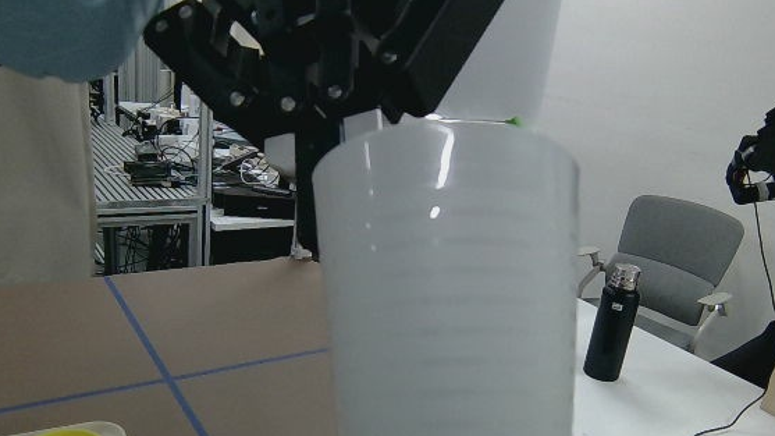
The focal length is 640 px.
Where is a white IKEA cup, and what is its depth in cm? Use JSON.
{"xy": [448, 219], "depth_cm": 16.6}
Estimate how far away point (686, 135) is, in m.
2.630
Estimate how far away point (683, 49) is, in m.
2.604
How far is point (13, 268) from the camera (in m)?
1.597
